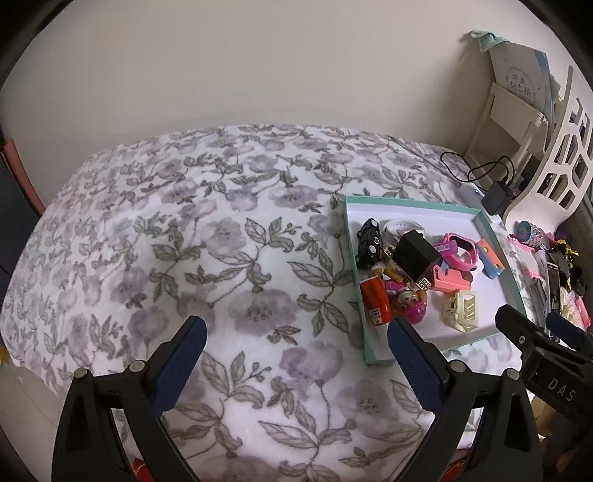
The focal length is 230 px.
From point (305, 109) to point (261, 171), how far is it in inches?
10.57

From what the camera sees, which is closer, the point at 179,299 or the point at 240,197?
the point at 179,299

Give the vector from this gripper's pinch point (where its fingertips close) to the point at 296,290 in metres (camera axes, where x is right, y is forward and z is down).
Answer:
(0.002, 0.140, 0.009)

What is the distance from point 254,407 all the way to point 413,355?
184 millimetres

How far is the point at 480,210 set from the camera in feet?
1.071

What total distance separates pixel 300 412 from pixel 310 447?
4.2cm

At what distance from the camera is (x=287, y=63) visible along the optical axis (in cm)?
41.0

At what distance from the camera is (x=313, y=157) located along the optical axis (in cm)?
42.7

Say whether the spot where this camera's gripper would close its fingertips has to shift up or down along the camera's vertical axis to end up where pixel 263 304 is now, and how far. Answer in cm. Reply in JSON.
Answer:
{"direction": "down", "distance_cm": 2.4}

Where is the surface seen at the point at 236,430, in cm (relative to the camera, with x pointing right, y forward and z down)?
(-6.0, 17.6, 18.0)

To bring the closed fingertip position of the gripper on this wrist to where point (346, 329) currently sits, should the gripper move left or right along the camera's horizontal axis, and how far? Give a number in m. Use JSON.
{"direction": "right", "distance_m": 0.058}

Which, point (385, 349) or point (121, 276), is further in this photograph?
point (121, 276)

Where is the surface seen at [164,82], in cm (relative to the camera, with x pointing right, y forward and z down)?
(-36.4, 41.6, -48.0)

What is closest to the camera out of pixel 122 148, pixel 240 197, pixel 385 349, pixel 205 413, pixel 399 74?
pixel 205 413

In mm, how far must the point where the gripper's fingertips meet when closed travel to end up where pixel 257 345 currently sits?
127

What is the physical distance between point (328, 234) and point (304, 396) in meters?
0.215

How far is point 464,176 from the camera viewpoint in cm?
44.4

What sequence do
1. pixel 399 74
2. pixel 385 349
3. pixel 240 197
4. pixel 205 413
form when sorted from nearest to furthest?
1. pixel 205 413
2. pixel 385 349
3. pixel 240 197
4. pixel 399 74

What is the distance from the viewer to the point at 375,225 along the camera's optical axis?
0.284 metres

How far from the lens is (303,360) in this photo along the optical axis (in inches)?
8.82

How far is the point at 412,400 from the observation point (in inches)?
7.55

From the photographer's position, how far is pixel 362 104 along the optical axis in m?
0.487

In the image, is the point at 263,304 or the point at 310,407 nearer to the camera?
the point at 310,407

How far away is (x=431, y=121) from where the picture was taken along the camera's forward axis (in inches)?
19.49

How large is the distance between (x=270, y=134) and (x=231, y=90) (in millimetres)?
176

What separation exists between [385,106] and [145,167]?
2.076ft

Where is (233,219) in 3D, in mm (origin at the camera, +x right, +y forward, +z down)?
(-93, 332, -53)
